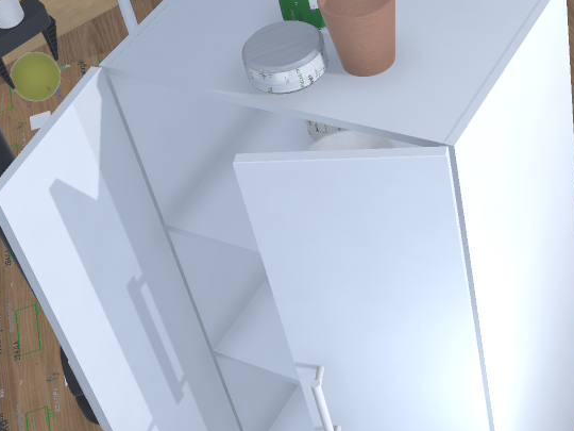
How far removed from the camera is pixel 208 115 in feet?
4.943

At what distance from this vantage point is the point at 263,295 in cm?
170.4

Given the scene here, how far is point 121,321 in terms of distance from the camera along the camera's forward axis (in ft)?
4.720

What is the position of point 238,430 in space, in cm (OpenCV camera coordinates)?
(-7.0, 31.1, 177.2)

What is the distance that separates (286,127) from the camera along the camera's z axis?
1571mm

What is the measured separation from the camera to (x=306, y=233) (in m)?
1.214

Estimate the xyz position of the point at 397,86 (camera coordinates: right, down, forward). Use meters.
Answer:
(0.109, -0.127, 1.194)

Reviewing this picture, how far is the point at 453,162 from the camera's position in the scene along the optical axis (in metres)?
1.131

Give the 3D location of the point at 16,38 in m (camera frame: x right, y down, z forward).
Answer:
(-0.429, -0.280, 1.932)

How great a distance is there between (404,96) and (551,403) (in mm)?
606

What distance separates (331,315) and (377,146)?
269 mm

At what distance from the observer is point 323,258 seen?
4.055ft

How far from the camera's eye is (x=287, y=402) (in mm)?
1871

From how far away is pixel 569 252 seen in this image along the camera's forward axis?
4.970 ft

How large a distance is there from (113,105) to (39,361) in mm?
821
